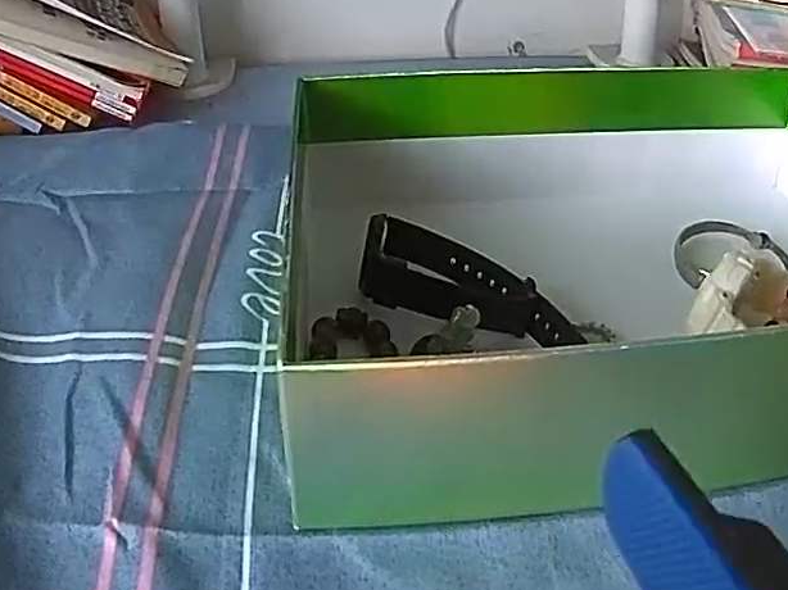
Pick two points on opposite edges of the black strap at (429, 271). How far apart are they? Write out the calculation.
True size: about 7.8 cm
Opposite edges: (362, 254), (548, 301)
Size in the image = sqrt((548 - 362)^2 + (301 - 254)^2) = 192 px
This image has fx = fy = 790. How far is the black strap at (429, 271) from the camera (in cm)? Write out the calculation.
Depth = focal length * true size / size in the image = 790 * 7.8 / 192 = 32.1 cm
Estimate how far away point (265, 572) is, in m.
0.225
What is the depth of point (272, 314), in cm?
33.8
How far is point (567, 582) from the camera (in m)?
0.209
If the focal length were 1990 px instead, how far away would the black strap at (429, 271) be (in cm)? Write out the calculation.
Depth = focal length * true size / size in the image = 1990 * 7.8 / 192 = 80.8 cm
